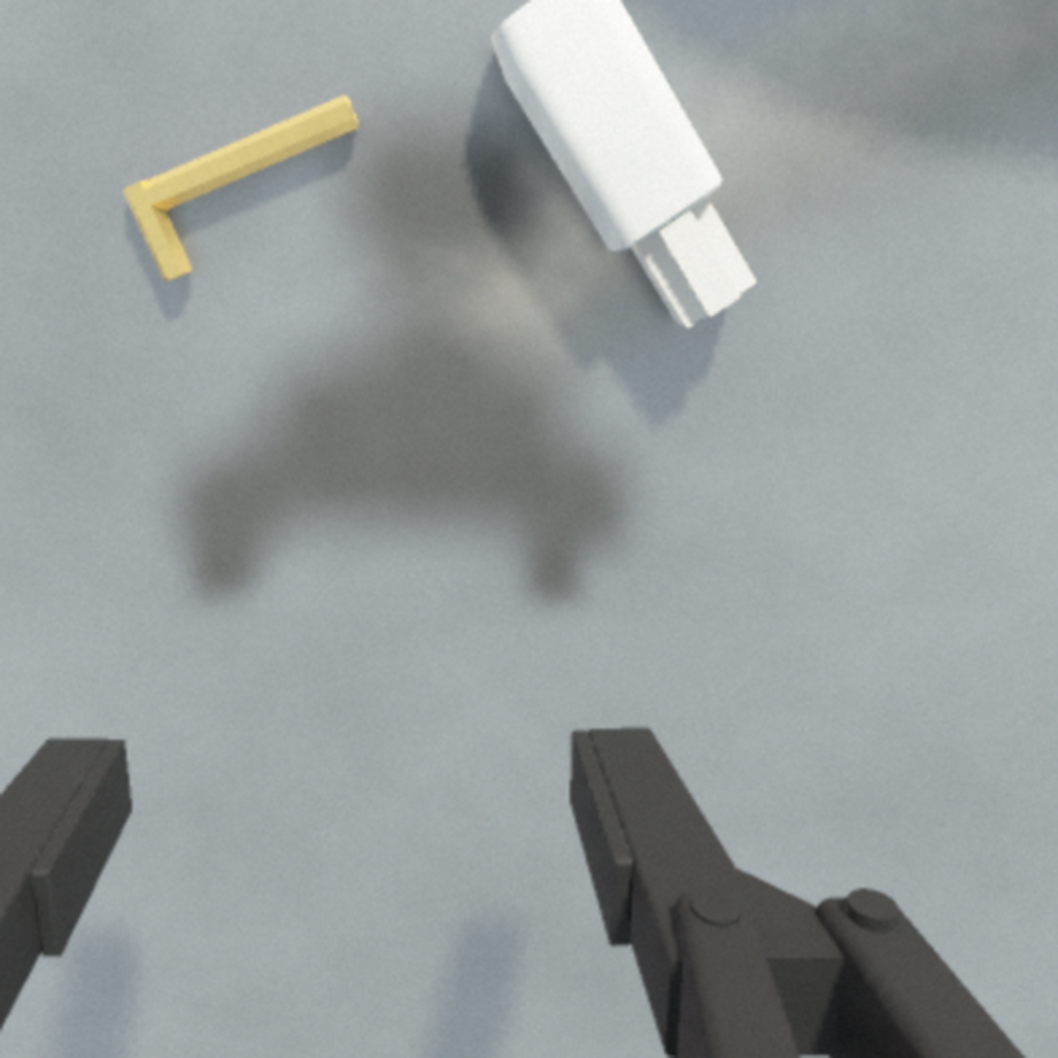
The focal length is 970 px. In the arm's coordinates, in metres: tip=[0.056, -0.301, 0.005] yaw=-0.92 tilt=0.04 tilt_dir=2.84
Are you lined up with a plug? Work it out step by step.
Plug: pixel (622, 141)
Spot straight below the gripper: (370, 652)
Error right in the picture ≈ 0.039 m
Error up in the picture ≈ 0.083 m
Picture right, in the arm's axes = (cos(yaw), sin(yaw)) = (cos(-0.92), sin(-0.92)) = (0.606, -0.796)
Picture up, in the arm's axes = (-sin(yaw), cos(yaw)) = (0.796, 0.606)
Move = error right · picture right + error up · picture up = 0.039 · (0.606, -0.796) + 0.083 · (0.796, 0.606) = (0.090, 0.019) m
Goal = tip + move = (0.056, -0.301) + (0.090, 0.019) = (0.146, -0.282) m
Distance to move = √(0.090² + 0.019²) = 0.092 m
Lined up (within 0.02 m)? 0.092 ≥ 0.02, so no
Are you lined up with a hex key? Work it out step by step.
Hex key: pixel (225, 171)
Spot straight below the gripper: (370, 652)
Error right in the picture ≈ -0.018 m
Error up in the picture ≈ 0.080 m
Picture right, in the arm's axes = (cos(yaw), sin(yaw)) = (cos(-0.92), sin(-0.92)) = (0.606, -0.796)
Picture up, in the arm's axes = (-sin(yaw), cos(yaw)) = (0.796, 0.606)
Move = error right · picture right + error up · picture up = -0.018 · (0.606, -0.796) + 0.080 · (0.796, 0.606) = (0.053, 0.063) m
Goal = tip + move = (0.056, -0.301) + (0.053, 0.063) = (0.109, -0.238) m
Distance to move = √(0.053² + 0.063²) = 0.082 m
Lined up (within 0.02 m)? 0.082 ≥ 0.02, so no
